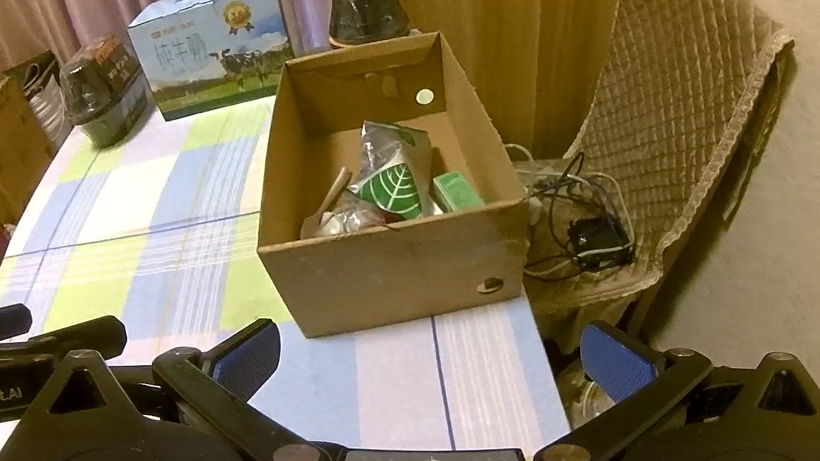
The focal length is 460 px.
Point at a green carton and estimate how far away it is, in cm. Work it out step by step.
Position in the image: (455, 192)
Endpoints: (434, 194), (474, 188)
Size in the image = sqrt((474 - 434)**2 + (194 - 188)**2) = 40 px
Actual size ~ 4.1 cm
Distance from the camera = focal length * actual size / size in the image = 460 * 4.1 / 40 = 47.1 cm
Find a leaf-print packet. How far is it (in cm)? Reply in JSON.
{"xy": [393, 189], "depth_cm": 44.7}
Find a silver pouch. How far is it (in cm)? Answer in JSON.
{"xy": [393, 149], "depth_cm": 48.2}
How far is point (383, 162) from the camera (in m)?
0.475
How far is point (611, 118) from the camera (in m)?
0.946
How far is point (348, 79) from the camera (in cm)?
60.1
